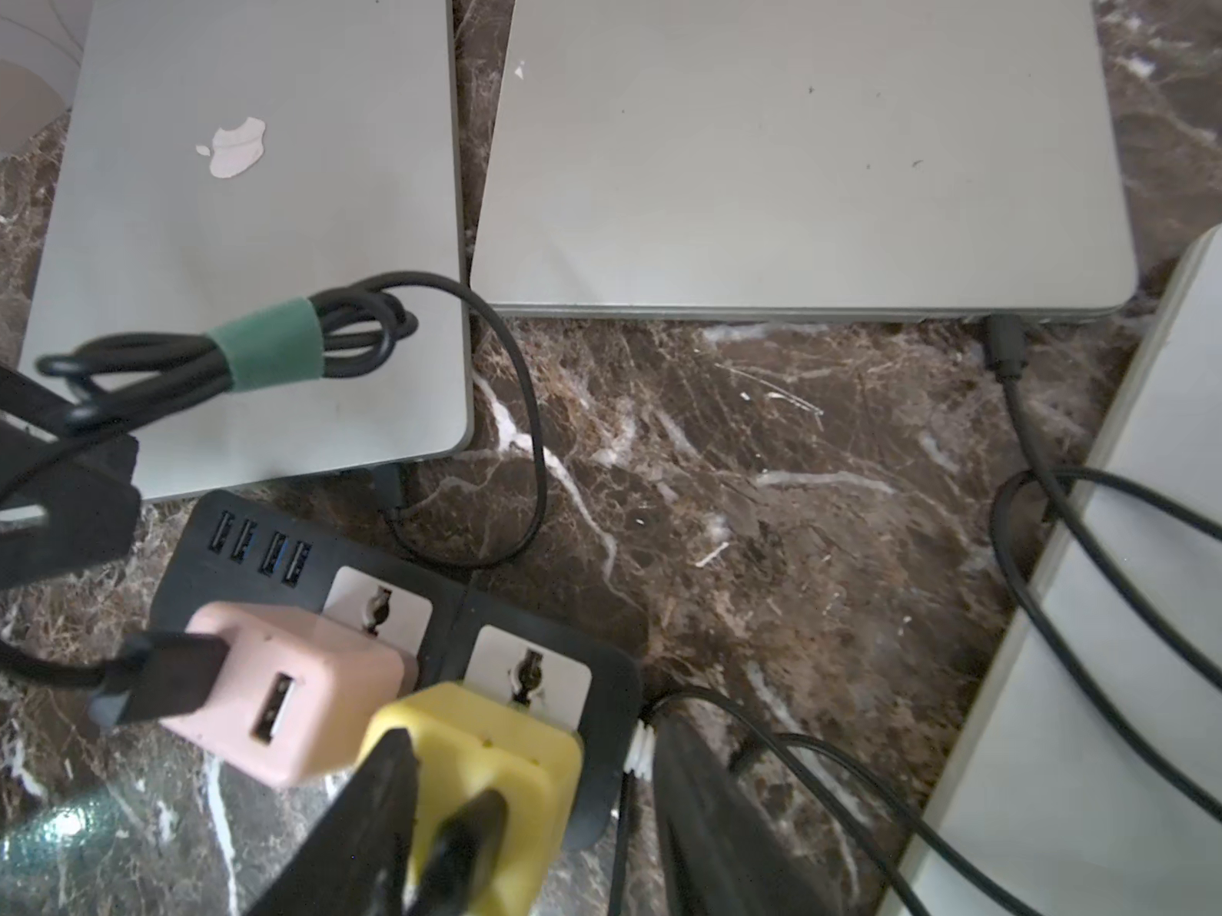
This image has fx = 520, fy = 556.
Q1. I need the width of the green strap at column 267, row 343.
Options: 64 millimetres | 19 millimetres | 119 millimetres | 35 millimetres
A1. 19 millimetres

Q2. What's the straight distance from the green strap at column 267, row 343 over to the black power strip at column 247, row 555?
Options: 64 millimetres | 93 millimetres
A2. 93 millimetres

